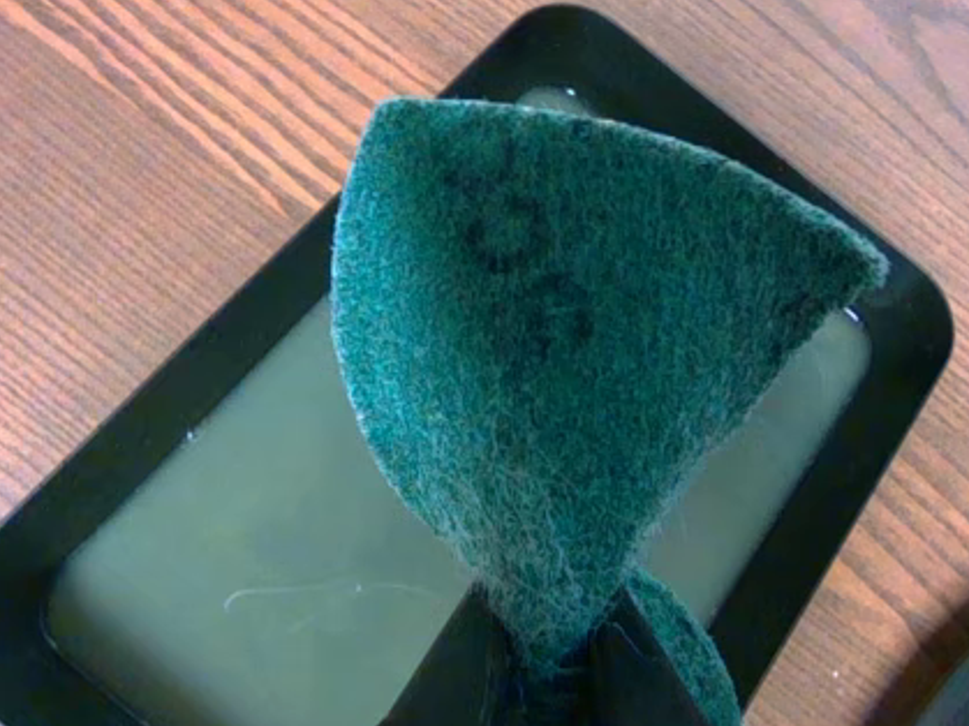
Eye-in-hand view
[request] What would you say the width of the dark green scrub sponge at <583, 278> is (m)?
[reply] Approx. 0.050 meters
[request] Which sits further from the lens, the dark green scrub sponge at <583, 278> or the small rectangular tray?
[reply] The small rectangular tray
